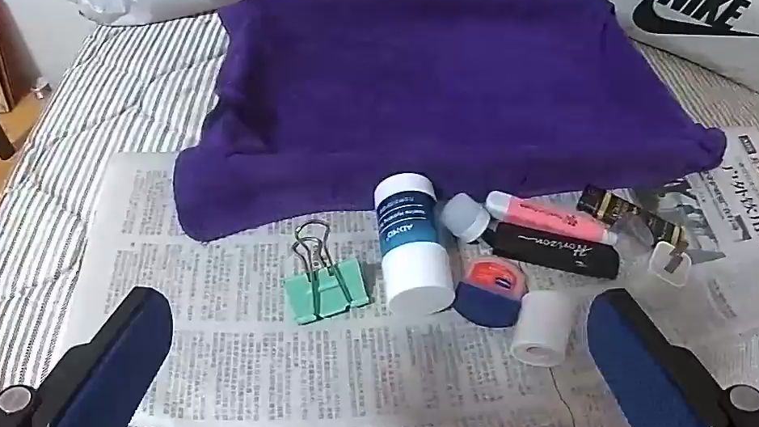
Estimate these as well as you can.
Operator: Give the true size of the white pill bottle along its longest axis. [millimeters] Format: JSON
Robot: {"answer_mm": 81}
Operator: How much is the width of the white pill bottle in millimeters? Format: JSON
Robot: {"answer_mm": 31}
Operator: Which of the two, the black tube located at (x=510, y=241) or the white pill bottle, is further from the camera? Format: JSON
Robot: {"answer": "black tube"}
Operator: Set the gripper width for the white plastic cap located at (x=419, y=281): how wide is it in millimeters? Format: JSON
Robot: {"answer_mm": 34}
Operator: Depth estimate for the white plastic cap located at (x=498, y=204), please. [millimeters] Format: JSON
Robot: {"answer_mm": 301}
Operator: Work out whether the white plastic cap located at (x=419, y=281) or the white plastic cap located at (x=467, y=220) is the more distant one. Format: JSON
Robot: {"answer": "white plastic cap located at (x=467, y=220)"}
